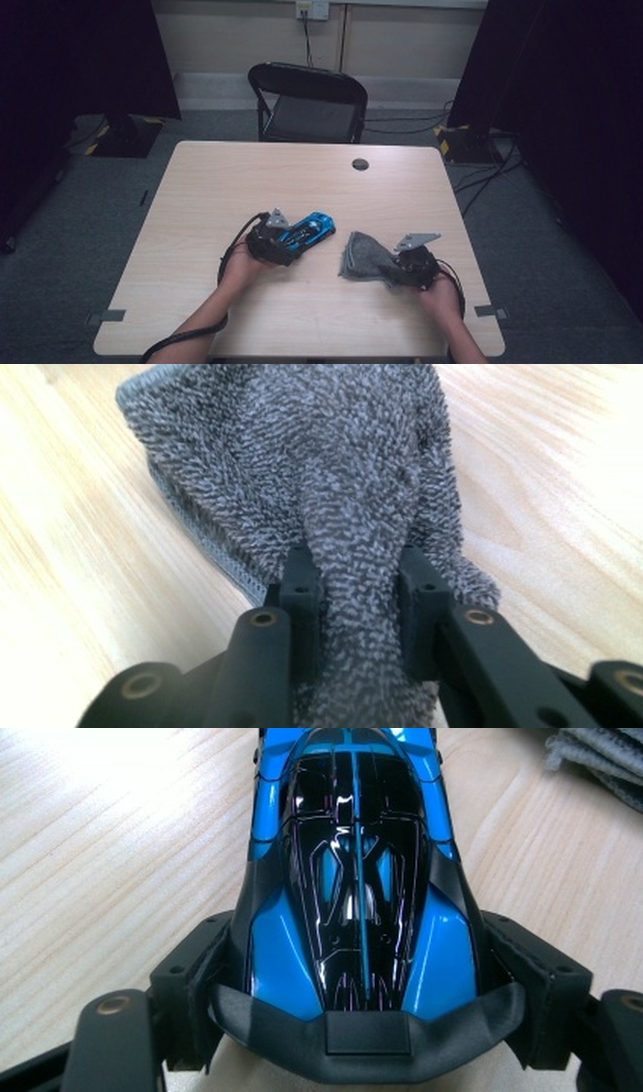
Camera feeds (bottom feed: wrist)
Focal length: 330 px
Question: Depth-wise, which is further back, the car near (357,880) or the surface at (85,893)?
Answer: surface at (85,893)

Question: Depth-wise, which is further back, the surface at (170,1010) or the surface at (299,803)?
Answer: surface at (299,803)

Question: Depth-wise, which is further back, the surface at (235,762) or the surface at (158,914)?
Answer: surface at (235,762)

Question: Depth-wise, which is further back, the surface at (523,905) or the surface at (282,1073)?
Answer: surface at (523,905)

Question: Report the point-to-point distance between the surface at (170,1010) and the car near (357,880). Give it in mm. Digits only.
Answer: 47

